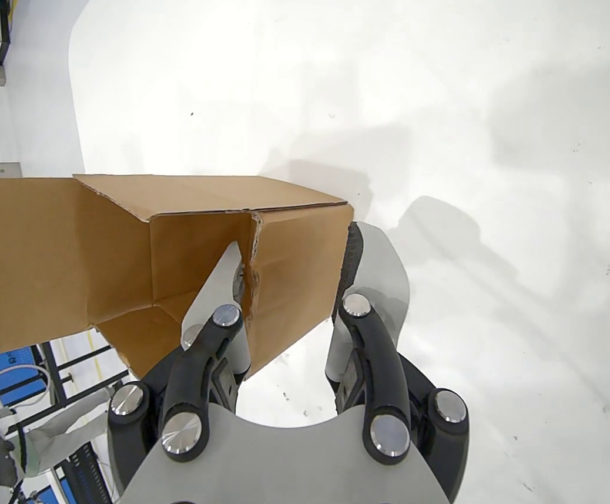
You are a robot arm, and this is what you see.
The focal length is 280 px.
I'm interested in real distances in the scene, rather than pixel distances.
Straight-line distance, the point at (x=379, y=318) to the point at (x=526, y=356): 4 inches.
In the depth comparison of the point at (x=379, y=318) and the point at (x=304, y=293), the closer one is the point at (x=379, y=318).
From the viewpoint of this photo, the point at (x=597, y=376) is 5 inches away.
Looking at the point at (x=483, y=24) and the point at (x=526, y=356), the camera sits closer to the point at (x=483, y=24).
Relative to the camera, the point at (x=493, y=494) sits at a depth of 6 inches.
